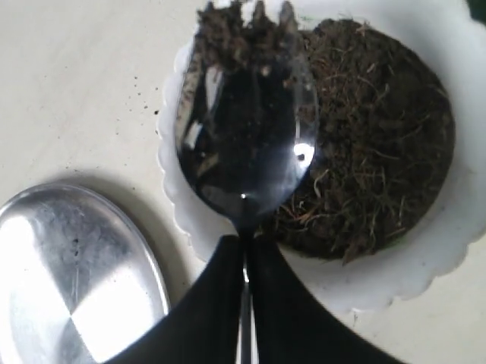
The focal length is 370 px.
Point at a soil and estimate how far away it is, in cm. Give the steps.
Location: (373, 180)
Opposite edges: (342, 258), (389, 37)
Apparent size = √((389 - 342)² + (258 - 37)²) = 226 px
Real size ≈ 8.5 cm
Depth = focal length × real size / apparent size = 370 × 8.5 / 226 = 13.9 cm
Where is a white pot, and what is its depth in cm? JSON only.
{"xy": [437, 28], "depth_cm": 11.9}
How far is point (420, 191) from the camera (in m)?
0.138
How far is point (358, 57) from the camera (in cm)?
14.6
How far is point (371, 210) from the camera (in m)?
0.143
